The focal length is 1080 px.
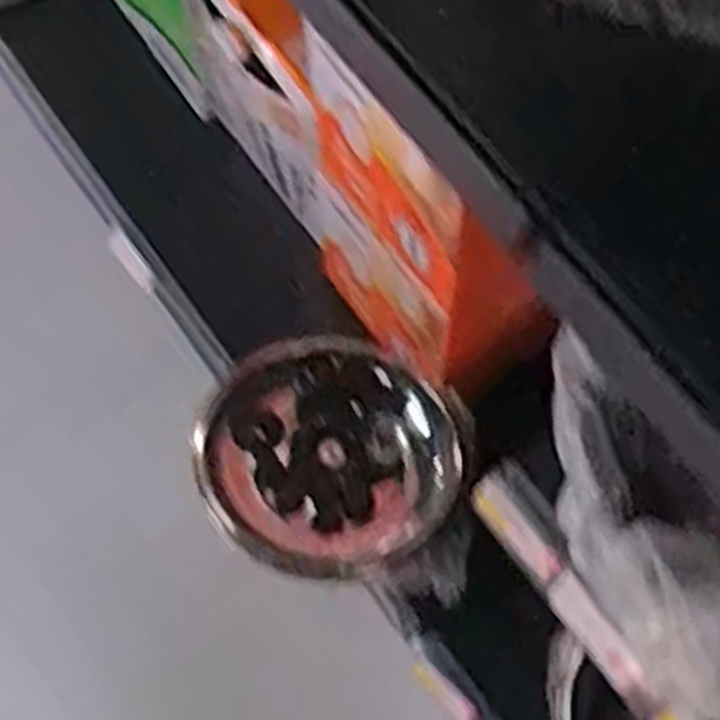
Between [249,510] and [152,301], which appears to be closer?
[249,510]

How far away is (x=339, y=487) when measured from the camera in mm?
1341

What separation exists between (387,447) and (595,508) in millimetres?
595

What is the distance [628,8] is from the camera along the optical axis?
736mm

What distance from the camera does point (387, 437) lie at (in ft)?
4.43

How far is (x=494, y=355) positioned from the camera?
128.8cm

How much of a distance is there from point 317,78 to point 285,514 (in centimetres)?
50.4

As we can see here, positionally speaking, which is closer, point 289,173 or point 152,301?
point 289,173

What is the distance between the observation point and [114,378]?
5.823 feet

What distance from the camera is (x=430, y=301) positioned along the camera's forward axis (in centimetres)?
129.2

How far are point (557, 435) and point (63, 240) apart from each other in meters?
1.00

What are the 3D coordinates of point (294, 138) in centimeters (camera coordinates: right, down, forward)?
(-8.9, -29.4, 155.2)

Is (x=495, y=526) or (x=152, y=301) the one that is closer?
(x=495, y=526)

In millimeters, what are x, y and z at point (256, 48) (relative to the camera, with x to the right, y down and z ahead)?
(-130, -381, 1447)

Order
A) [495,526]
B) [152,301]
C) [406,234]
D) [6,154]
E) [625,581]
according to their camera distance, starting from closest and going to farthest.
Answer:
[625,581], [495,526], [406,234], [6,154], [152,301]

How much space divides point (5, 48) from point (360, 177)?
0.88 m

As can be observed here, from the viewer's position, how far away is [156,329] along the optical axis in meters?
1.80

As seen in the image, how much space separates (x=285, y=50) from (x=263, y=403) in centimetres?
44.7

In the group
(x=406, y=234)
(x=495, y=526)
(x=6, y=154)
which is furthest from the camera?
(x=6, y=154)

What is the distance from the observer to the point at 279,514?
1339mm

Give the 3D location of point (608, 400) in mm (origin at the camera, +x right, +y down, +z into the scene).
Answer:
(180, 31, 787)

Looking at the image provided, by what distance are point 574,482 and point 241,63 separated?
2.937 ft

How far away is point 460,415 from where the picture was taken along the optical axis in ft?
4.33
